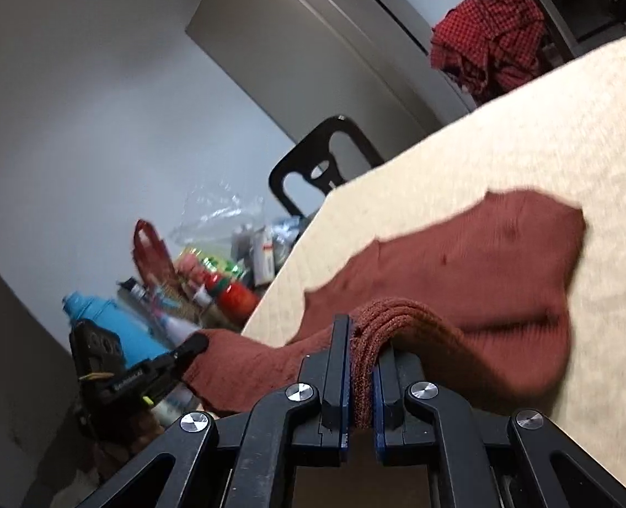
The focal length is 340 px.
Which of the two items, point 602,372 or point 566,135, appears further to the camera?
point 566,135

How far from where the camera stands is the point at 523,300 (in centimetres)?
19.8

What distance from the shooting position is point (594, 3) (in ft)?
4.812

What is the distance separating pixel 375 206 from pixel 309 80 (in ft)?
2.771

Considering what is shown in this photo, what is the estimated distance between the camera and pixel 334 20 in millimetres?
985

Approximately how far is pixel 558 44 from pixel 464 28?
0.327 m

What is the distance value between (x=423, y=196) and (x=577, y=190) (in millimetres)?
263

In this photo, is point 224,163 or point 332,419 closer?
point 332,419

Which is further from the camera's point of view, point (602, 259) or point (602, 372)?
point (602, 259)

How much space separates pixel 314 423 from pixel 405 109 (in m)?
1.232

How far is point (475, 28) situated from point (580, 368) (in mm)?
1105

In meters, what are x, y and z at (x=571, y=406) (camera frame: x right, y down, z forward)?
(0.141, 0.090, 0.135)

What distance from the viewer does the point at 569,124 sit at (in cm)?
30.2

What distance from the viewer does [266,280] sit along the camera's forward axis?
2.579 feet

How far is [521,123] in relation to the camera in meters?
0.399

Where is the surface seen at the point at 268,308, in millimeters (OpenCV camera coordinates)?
(-89, 106, 658)

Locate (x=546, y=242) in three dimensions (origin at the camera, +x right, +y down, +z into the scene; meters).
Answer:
(0.176, -0.007, 0.213)

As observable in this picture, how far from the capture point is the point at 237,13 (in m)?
1.100

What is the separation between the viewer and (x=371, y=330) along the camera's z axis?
0.343 feet

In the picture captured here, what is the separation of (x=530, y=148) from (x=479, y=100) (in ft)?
2.588

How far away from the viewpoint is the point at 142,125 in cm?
111.2

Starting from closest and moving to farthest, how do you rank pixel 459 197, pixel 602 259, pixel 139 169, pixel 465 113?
pixel 602 259, pixel 459 197, pixel 139 169, pixel 465 113

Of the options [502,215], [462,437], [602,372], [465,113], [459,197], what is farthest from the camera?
[465,113]
